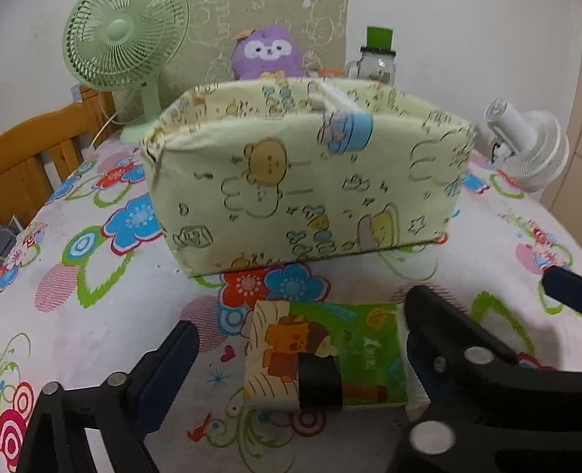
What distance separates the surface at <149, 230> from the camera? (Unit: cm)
21.4 cm
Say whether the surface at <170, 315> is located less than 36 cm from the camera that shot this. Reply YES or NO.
YES
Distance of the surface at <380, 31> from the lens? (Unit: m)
0.382 m
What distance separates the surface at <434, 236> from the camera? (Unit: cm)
18.4 cm
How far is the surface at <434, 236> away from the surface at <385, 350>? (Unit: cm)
11.3 cm
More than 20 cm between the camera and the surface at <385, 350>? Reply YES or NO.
NO
